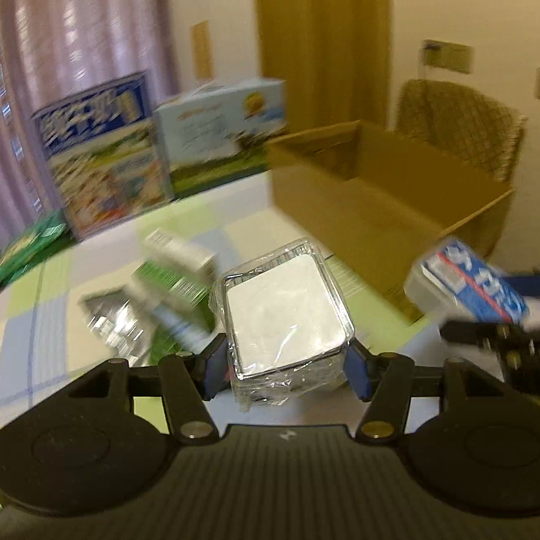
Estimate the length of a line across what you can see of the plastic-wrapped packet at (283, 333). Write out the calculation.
Actual size ≈ 7.4 cm
Endpoints: (252, 260), (307, 390)
Apparent size = sqrt((307 - 252)^2 + (390 - 260)^2) = 141 px
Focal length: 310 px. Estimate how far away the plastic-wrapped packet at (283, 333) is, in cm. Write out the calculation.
Depth = focal length * actual size / apparent size = 310 * 7.4 / 141 = 16.3 cm
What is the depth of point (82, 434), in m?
0.05
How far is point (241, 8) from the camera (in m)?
0.59
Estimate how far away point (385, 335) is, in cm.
34.3
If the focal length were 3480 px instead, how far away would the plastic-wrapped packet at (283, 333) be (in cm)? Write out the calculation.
Depth = focal length * actual size / apparent size = 3480 * 7.4 / 141 = 182.6 cm
